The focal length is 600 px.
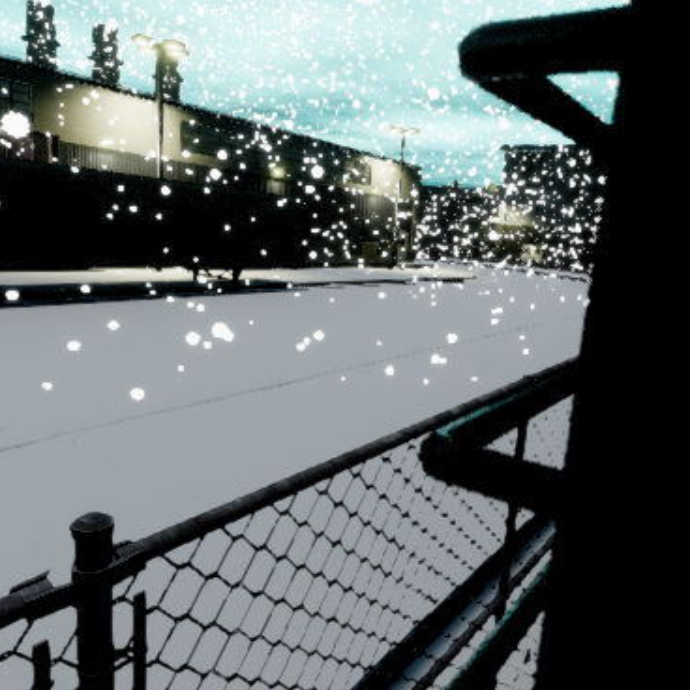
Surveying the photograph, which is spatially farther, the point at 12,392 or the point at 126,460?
the point at 12,392

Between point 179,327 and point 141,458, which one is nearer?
point 141,458

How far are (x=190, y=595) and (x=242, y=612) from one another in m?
0.43

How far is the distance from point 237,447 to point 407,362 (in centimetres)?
569

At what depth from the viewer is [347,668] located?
365 centimetres

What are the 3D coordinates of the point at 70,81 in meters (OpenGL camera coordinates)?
(-11.34, 11.07, -26.79)

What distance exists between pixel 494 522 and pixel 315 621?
215cm

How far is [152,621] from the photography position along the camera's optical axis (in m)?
4.07

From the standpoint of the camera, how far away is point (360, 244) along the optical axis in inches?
1736

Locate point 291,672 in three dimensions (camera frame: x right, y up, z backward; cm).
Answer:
(-30, -193, -361)

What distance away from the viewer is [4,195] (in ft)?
54.9

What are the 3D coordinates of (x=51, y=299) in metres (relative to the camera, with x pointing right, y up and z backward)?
(-8.51, 1.35, -18.88)

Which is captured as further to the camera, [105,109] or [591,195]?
[591,195]

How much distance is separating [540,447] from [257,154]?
31.2m

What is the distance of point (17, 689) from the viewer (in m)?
3.50

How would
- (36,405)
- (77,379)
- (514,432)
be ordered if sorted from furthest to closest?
(77,379), (36,405), (514,432)

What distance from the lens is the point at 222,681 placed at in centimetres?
356

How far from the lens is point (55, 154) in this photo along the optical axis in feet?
81.7

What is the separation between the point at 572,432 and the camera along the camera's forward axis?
1.16 ft

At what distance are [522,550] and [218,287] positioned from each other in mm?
19407

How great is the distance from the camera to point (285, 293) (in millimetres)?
25096

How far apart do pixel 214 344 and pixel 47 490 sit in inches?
332

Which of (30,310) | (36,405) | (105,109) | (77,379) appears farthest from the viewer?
(105,109)
